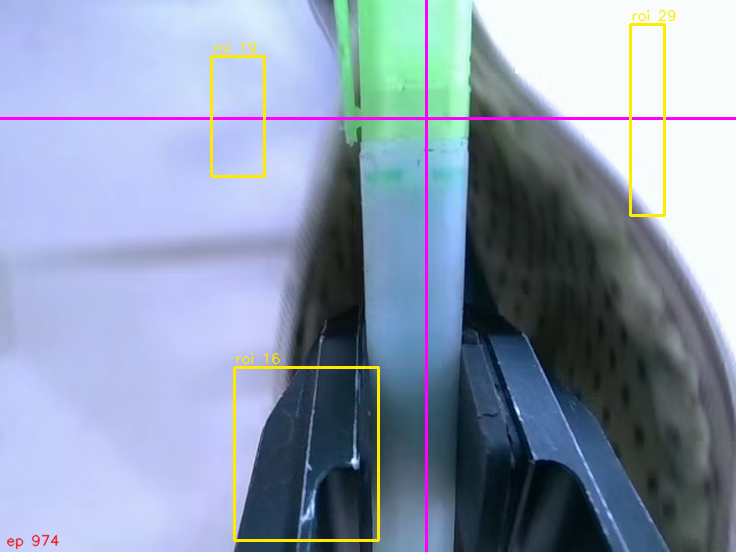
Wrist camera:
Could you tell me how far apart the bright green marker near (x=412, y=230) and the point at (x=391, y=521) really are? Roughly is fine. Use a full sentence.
A string stretched from the bright green marker near (x=412, y=230) to the point at (x=391, y=521) would measure 5 cm.
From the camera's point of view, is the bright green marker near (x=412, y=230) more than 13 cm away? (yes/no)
no
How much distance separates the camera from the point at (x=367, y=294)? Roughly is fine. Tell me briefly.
The depth of the point at (x=367, y=294) is 7 cm.
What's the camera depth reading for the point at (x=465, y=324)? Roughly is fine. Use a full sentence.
The camera sees the point at (x=465, y=324) at a depth of 8 cm.
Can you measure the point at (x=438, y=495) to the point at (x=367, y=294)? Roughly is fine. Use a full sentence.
The distance from the point at (x=438, y=495) to the point at (x=367, y=294) is 4 cm.
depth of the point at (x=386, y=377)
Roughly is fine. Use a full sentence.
The range from the camera to the point at (x=386, y=377) is 7 cm.
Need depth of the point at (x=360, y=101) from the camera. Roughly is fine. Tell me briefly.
The point at (x=360, y=101) sits 7 cm from the camera.
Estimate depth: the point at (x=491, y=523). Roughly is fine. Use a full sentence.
The distance from the camera to the point at (x=491, y=523) is 6 cm.
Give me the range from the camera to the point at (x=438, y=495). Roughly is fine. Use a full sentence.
The z-distance from the camera to the point at (x=438, y=495) is 8 cm.
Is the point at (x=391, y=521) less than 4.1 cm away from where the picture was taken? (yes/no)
no
